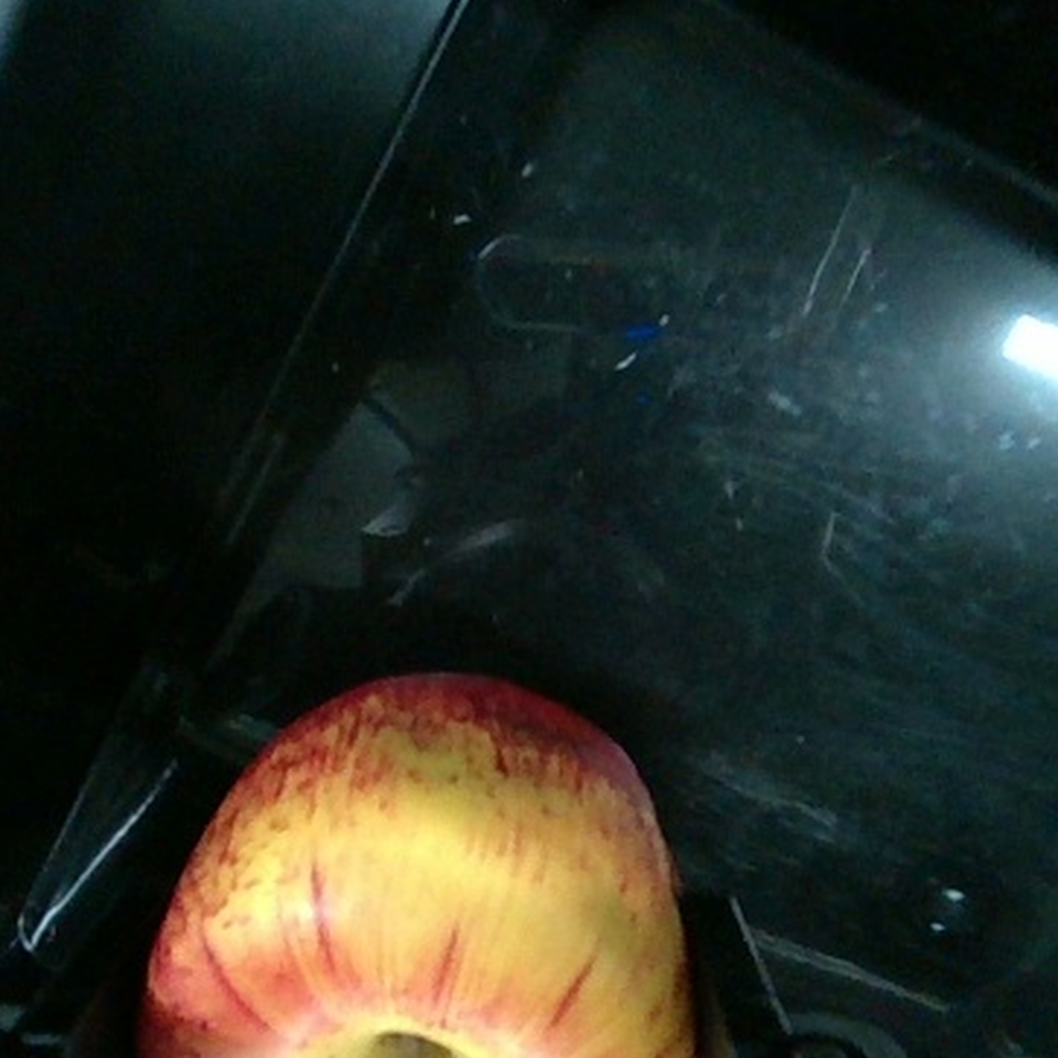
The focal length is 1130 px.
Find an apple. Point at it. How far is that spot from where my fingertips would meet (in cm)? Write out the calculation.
Where the fingertips would meet: pixel (425, 984), depth ≈ 16.4 cm
Apple: pixel (415, 969), depth ≈ 12.3 cm
Ahead = object depth - fingertip depth = 12.3 - 16.4 = -4.1 cm
Right of the fingertips ≈ 0.1 cm
Down from the fingertips ≈ -1.7 cm
Straight-line distance = √(ahead² + right² + down²) = √((-4.1)² + 0.1² + (-1.7)²) = 4.4 cm
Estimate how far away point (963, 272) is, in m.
0.176
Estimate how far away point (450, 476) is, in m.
0.196
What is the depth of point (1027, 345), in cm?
17.7
